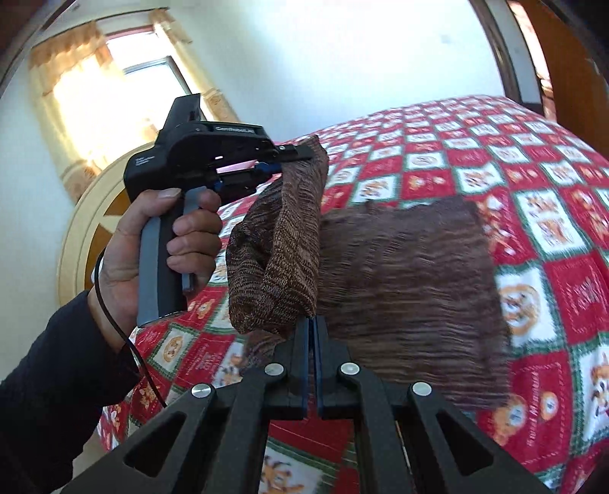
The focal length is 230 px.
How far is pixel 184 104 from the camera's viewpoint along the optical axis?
0.561 ft

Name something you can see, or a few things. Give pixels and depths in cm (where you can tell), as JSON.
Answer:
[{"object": "red checked bedspread", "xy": [533, 182]}, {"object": "brown striped knit garment", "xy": [400, 274], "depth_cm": 21.8}, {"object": "curtained window", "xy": [107, 95]}]

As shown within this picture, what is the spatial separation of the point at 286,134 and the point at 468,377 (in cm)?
248.8

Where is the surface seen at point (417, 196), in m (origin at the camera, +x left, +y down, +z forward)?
(-0.168, -0.099, 0.320)

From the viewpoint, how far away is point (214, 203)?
0.585ft

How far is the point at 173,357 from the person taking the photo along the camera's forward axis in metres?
0.287

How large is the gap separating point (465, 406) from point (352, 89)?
89.55 inches

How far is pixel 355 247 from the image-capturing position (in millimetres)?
278

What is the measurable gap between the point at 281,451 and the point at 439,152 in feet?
1.789

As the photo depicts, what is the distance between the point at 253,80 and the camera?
5.864 ft

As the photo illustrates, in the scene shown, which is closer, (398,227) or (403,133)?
(398,227)

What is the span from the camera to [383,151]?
1.675 feet

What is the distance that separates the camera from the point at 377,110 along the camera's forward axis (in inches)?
68.03

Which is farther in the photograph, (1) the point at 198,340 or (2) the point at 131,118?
(2) the point at 131,118

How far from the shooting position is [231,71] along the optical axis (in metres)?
1.731

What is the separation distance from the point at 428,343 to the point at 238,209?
62.4 cm

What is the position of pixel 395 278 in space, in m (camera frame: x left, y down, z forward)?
(-0.086, 0.017, 0.217)

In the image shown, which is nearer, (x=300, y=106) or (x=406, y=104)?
(x=406, y=104)
